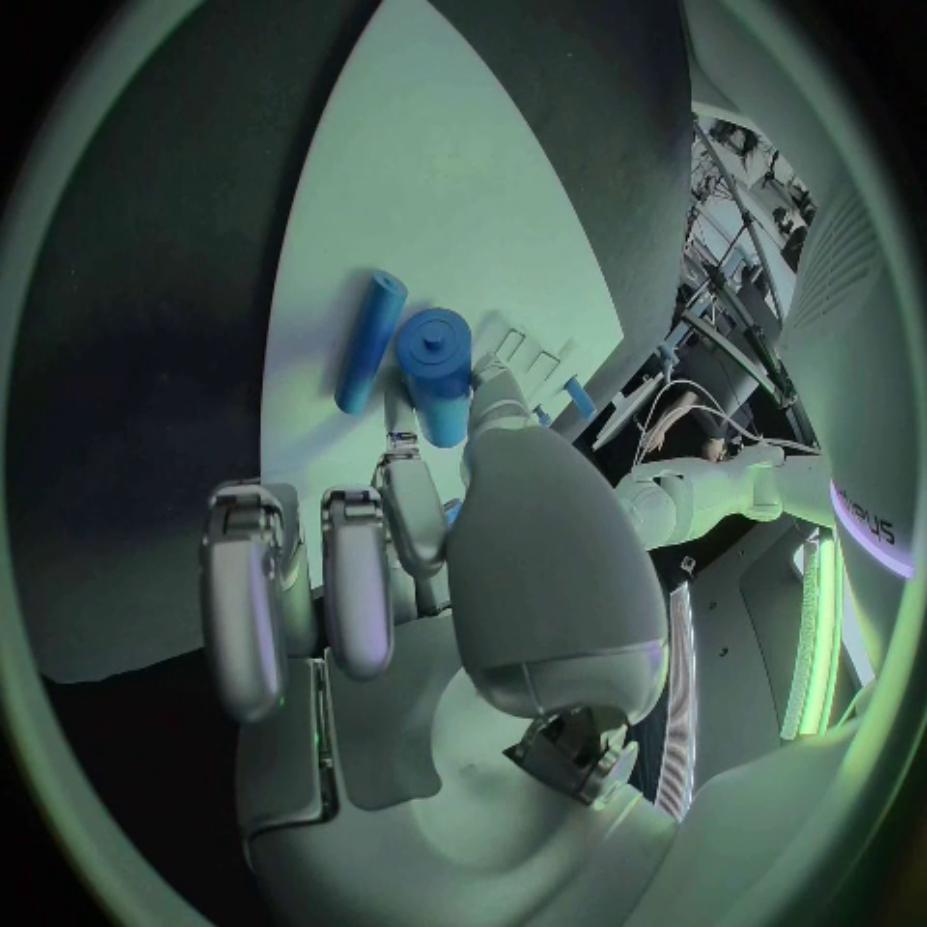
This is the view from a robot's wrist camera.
### How big is the blue cylinder at pixel (385, 300) along its longest side? [inches]
2.0 inches

